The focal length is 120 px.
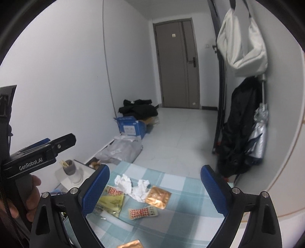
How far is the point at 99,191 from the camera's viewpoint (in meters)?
0.08

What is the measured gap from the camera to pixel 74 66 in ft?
2.33

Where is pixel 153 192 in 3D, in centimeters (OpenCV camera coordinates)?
(-0.2, 17.3, 30.7)

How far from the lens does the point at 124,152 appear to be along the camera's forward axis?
99.2cm

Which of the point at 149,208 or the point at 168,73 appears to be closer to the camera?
the point at 149,208

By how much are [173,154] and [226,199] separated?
1050mm

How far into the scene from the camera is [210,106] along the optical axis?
2.07 m

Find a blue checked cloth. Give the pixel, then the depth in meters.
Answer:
(190, 193), 0.296 meters

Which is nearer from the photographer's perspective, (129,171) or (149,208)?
(149,208)

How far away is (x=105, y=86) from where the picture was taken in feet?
3.60

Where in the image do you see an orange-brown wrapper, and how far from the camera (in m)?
[158,197], 0.294 m

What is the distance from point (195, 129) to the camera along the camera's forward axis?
1466mm

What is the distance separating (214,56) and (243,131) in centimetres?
204.4

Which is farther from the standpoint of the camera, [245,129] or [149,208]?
[245,129]

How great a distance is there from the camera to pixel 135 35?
4.535 ft

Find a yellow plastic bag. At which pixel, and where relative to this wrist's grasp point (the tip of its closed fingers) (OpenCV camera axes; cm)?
[110, 204], offset (-12.4, 16.6, 13.6)

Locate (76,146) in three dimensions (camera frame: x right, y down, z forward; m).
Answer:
(-0.681, 0.129, 0.859)

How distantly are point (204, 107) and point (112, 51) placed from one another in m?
1.87

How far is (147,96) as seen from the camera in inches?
78.31

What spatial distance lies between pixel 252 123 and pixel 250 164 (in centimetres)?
14.9
